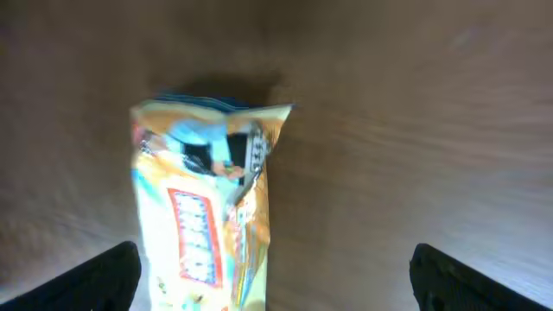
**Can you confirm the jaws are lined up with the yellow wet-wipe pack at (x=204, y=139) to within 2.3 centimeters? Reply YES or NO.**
NO

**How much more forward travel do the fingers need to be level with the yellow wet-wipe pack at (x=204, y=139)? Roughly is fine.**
approximately 10 centimeters

